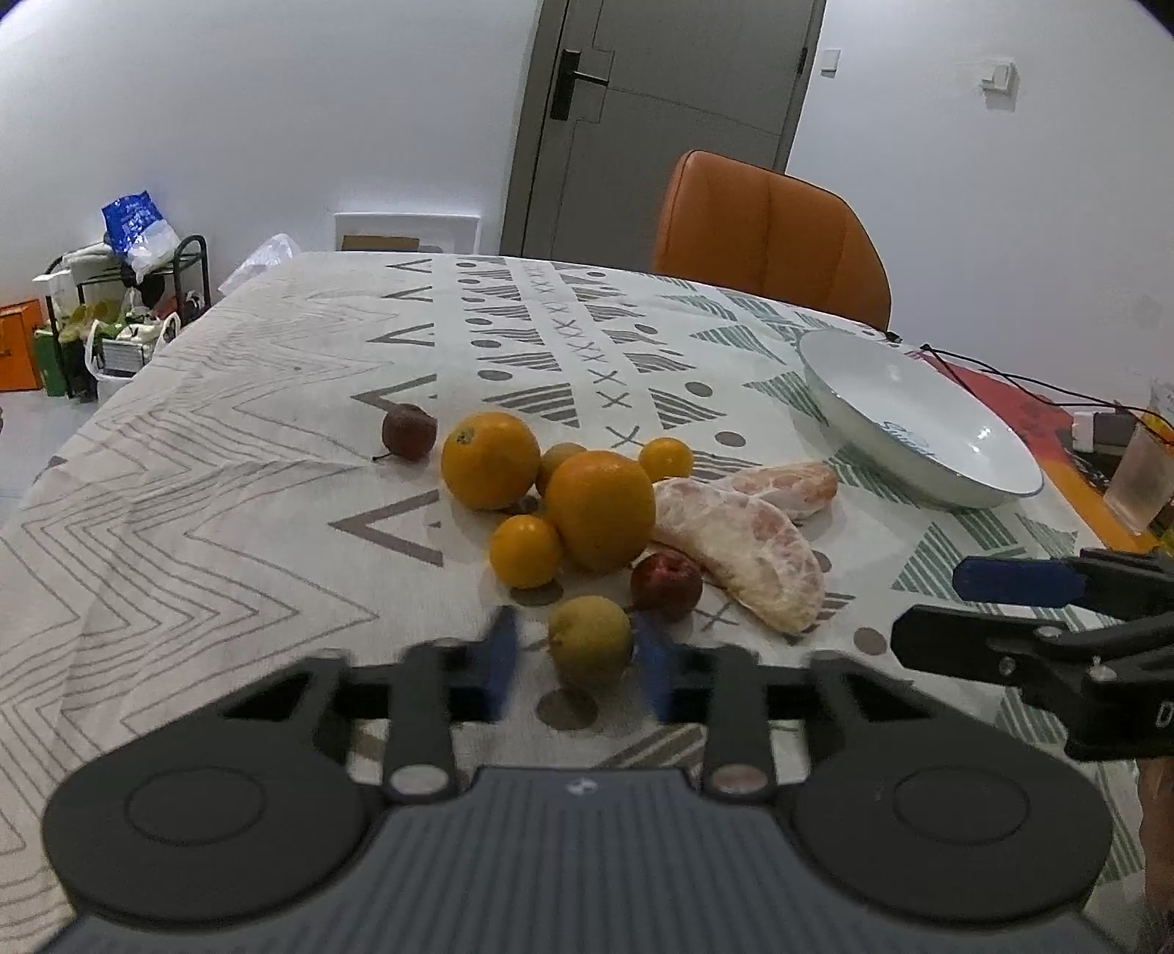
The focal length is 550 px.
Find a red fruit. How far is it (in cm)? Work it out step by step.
Pixel: (666, 584)
Edge pixels: (632, 572), (700, 596)
Size in the image = √((700 − 632)² + (596 − 572)²) = 72 px
Real size ≈ 2.5 cm
Depth = focal length × real size / size in the image = 550 × 2.5 / 72 = 19.1 cm
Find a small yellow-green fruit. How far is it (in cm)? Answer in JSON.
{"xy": [591, 639], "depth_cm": 15.0}
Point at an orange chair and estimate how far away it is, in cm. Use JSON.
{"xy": [771, 228], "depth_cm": 78.9}
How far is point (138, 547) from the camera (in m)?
0.155
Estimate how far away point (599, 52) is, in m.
1.225
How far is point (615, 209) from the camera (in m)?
1.556
